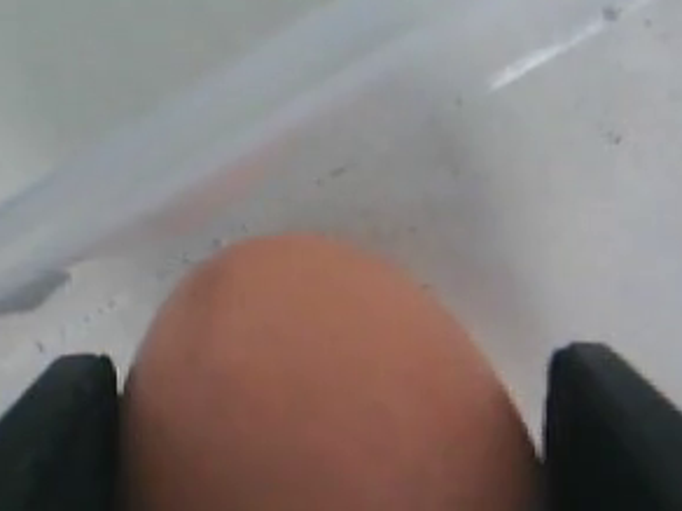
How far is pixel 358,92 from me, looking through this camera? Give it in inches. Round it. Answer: 6 in
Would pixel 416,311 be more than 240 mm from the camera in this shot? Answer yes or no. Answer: no
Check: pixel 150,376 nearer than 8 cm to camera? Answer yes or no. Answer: no
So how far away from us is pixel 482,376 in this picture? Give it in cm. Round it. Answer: 11 cm
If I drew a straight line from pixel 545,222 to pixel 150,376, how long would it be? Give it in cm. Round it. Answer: 5 cm
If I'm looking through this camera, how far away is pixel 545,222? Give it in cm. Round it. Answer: 14 cm
